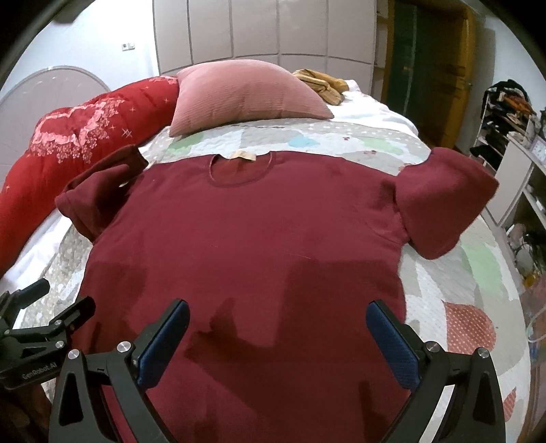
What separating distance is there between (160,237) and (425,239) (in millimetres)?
294

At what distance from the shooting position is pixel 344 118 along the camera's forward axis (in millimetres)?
508

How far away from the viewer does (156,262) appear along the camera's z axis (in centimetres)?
19.2

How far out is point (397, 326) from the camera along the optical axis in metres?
0.077

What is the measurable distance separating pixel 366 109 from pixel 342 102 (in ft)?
0.398

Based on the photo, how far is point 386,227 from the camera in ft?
0.689

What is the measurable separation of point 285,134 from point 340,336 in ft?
1.275

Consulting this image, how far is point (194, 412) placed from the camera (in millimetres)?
106

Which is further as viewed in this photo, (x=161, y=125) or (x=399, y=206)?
(x=161, y=125)

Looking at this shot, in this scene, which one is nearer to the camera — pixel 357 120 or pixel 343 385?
pixel 343 385

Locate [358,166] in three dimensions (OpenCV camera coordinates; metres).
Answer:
(0.125, -0.112, 0.279)

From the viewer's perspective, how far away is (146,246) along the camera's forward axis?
0.207 m

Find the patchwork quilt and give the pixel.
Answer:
(478, 290)

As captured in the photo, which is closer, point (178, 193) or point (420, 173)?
point (420, 173)

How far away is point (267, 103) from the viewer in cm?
42.8

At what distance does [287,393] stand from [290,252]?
0.122 metres

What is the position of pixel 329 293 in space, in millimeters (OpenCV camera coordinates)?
(46, 43, 166)

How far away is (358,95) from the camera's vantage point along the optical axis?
30.10 inches

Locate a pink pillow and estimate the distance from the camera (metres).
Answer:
[246,95], 0.399 metres
